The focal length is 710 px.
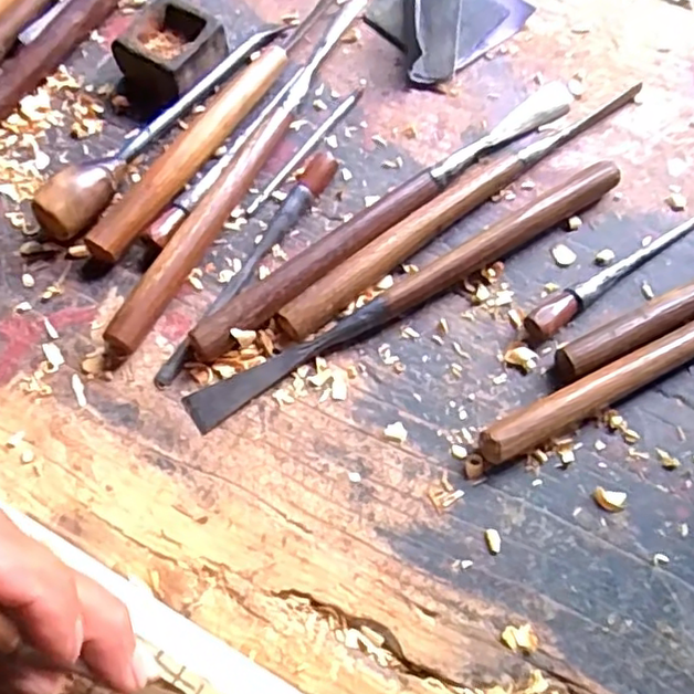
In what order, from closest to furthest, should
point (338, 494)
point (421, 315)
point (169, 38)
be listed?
point (338, 494) < point (421, 315) < point (169, 38)

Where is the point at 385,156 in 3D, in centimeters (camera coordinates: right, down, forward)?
(2.2, -10.8, 40.1)

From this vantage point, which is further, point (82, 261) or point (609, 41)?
point (609, 41)

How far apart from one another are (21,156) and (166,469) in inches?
7.94

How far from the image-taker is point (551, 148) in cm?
40.1

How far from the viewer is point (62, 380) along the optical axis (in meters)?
0.34

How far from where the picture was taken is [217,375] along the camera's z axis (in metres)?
0.34

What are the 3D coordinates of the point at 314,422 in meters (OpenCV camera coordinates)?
(-0.016, 0.036, 0.338)

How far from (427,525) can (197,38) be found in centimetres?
29.0

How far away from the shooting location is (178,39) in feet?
1.34

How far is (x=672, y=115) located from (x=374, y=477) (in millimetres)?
281

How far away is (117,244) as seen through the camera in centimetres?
35.6

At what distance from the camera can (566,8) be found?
446 mm

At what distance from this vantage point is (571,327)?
363mm

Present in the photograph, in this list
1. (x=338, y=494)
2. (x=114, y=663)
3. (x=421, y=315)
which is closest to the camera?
(x=114, y=663)

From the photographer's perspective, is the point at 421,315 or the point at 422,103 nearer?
the point at 421,315

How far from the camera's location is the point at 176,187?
37.6 cm

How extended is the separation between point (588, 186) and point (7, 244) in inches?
12.16

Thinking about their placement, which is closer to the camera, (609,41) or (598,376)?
(598,376)

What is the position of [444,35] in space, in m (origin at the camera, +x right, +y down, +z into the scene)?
(0.058, -0.184, 0.421)

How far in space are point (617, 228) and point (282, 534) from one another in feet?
0.79

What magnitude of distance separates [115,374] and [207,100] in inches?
6.82

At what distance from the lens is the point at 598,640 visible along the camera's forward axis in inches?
11.99
